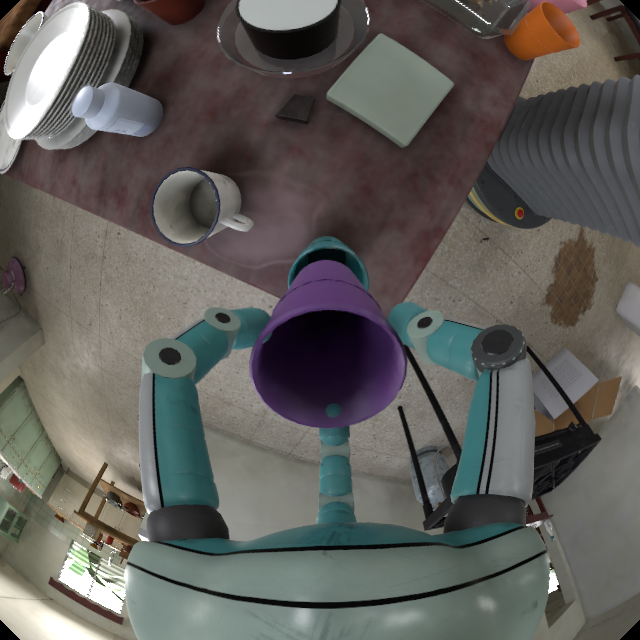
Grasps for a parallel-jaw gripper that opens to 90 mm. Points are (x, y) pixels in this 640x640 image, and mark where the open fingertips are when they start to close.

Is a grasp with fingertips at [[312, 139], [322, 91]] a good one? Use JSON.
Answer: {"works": false, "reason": "slips"}

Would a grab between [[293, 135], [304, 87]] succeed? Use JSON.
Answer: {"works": true}

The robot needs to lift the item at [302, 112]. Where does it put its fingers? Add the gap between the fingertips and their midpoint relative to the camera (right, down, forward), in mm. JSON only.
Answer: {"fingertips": [[290, 130], [306, 92]], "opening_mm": 55, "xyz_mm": [-26, -252, 249]}

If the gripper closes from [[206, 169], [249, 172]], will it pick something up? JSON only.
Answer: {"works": false, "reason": "finger_hits_object"}

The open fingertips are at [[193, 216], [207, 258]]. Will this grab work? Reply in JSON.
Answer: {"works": true}

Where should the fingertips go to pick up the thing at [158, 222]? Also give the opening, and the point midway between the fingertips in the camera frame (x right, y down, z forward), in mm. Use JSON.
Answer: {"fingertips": [[210, 163], [218, 241]], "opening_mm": 90, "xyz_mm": [-116, -129, 254]}

